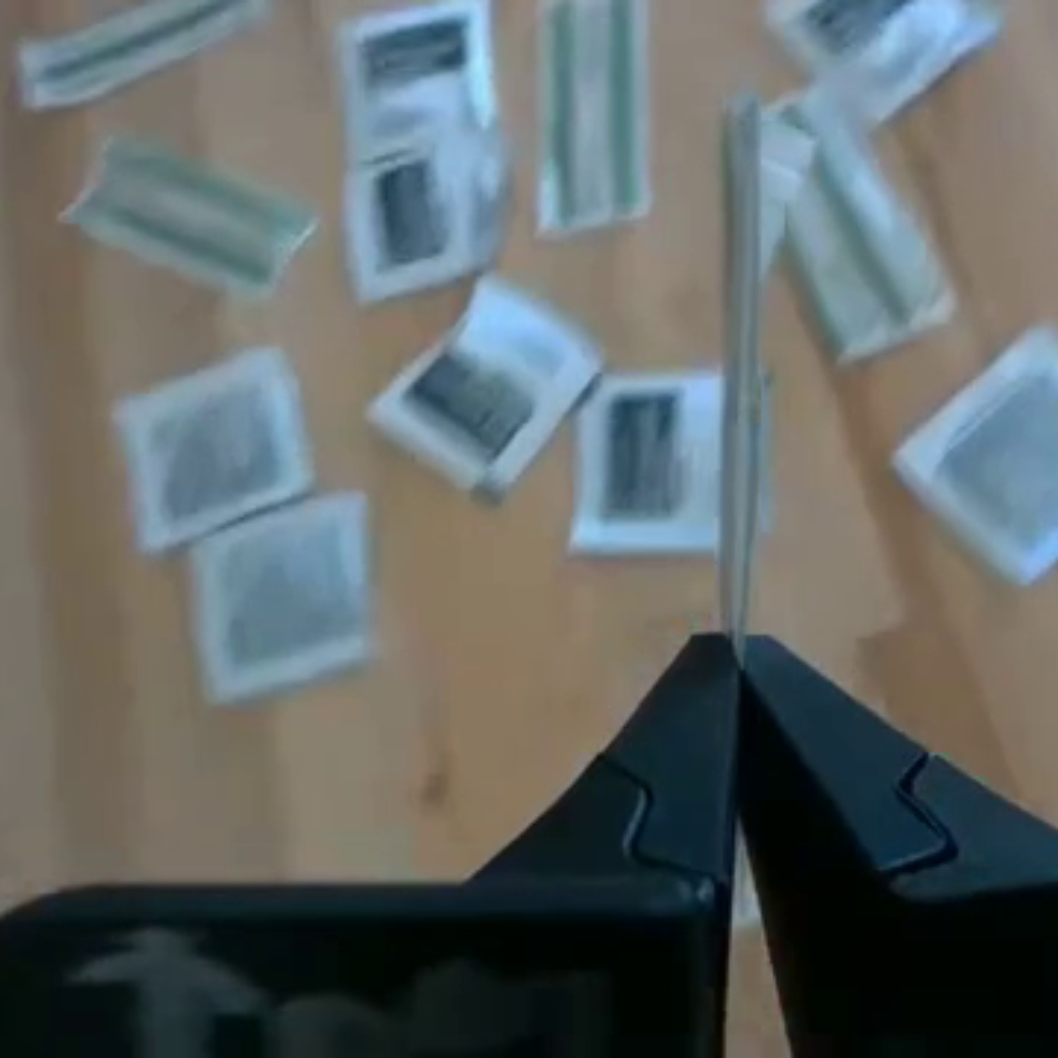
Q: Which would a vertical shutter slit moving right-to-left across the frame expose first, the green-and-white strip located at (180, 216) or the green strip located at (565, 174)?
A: the green strip
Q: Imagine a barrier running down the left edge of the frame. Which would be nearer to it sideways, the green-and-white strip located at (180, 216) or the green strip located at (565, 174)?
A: the green-and-white strip
